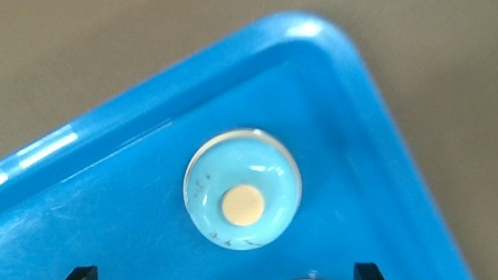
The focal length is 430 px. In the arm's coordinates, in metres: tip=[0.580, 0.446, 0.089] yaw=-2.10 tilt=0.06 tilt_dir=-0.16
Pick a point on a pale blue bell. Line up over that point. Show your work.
Pale blue bell: pixel (240, 203)
Going straight down, the gripper lands at: (234, 231)
Offset right in the picture: about 0.003 m
Offset up in the picture: about 0.015 m
Picture right, in the arm's axes = (cos(yaw), sin(yaw)) = (cos(-2.10), sin(-2.10)) = (-0.505, -0.863)
Picture up, in the arm's axes = (-sin(yaw), cos(yaw)) = (0.863, -0.505)
Move = offset right * picture right + offset up * picture up = 0.003 * (-0.505, -0.863) + 0.015 * (0.863, -0.505) = (0.011, -0.010) m
New position = tip + move = (0.580, 0.446) + (0.011, -0.010) = (0.591, 0.436) m
Distance to move = sqrt(0.011^2 + (-0.010)^2) = 0.015 m
Lined up before the move (within 0.02 m)? 0.015 < 0.02, so yes
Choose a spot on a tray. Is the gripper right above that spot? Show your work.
Tray: pixel (61, 215)
Going straight down, the gripper lands at: (234, 231)
Offset right in the picture: about -0.102 m
Offset up in the picture: about -0.002 m
Picture right, in the arm's axes = (cos(yaw), sin(yaw)) = (cos(-2.10), sin(-2.10)) = (-0.505, -0.863)
Picture up, in the arm's axes = (-sin(yaw), cos(yaw)) = (0.863, -0.505)
Move = offset right * picture right + offset up * picture up = -0.102 * (-0.505, -0.863) + (-0.002) * (0.863, -0.505) = (0.050, 0.089) m
New position = tip + move = (0.580, 0.446) + (0.050, 0.089) = (0.630, 0.535) m
Distance to move = sqrt(0.050^2 + 0.089^2) = 0.102 m
Lined up (within 0.02 m)? 0.102 >= 0.02, so no
